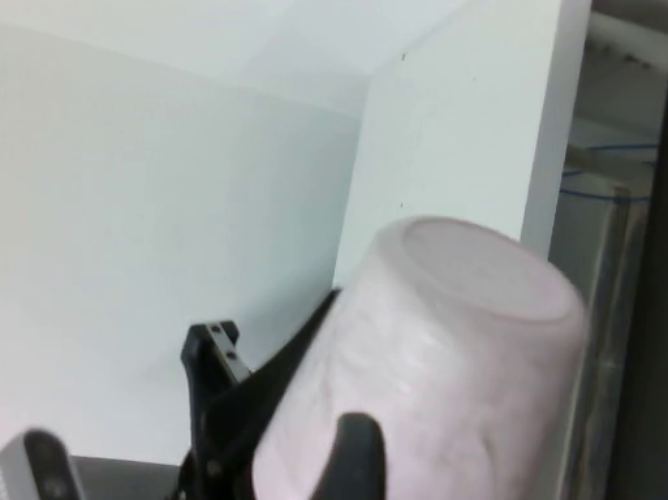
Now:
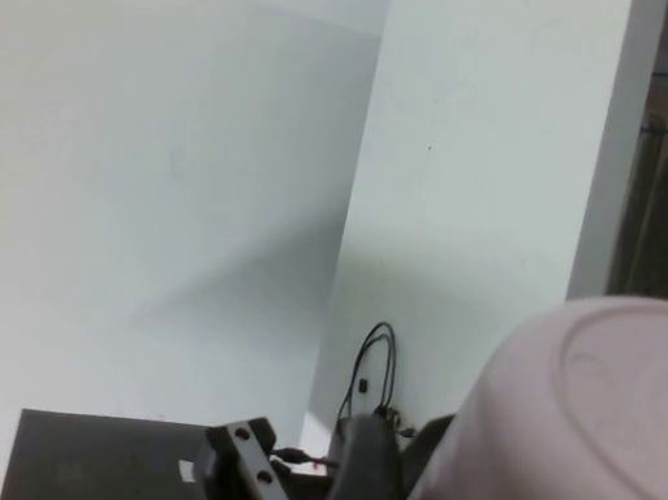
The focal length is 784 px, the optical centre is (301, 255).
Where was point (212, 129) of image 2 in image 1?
[212, 200]
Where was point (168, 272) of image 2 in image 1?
[170, 331]
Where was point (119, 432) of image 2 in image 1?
[122, 471]
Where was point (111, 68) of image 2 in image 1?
[122, 146]
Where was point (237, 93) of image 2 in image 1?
[234, 168]
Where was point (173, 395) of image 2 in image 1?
[174, 448]
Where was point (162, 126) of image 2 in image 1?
[166, 198]
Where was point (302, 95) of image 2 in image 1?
[293, 170]
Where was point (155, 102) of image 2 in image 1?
[161, 176]
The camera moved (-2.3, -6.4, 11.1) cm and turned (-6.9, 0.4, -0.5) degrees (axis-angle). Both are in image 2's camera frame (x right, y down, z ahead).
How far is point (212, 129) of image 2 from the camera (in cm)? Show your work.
In image 1: (212, 200)
Lens distortion: small
With the camera's turn undone = (212, 200) rotated by (6.9, -0.4, 0.5) degrees = (206, 103)
Parallax in y = 103 - 129 = -26 px
Pixels from centre = 103 - 255 = -152 px
Depth = (focal length * move down - pixels from centre * move ahead) / parallax = (784 * (-6.4) - (-152) * 11.1) / (-26) = (-5017.6 - (-1687.2)) / (-26) = -3330.4 / (-26) = 128.1 cm
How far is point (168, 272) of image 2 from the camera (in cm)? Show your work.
In image 1: (170, 331)
Lens distortion: small
With the camera's turn undone = (170, 331) rotated by (6.9, -0.4, 0.5) degrees = (165, 235)
Parallax in y = 235 - 272 = -37 px
Pixels from centre = 235 - 255 = -20 px
Depth = (focal length * move down - pixels from centre * move ahead) / parallax = (784 * (-6.4) - (-20) * 11.1) / (-37) = (-5017.6 - (-222)) / (-37) = -4795.6 / (-37) = 129.6 cm
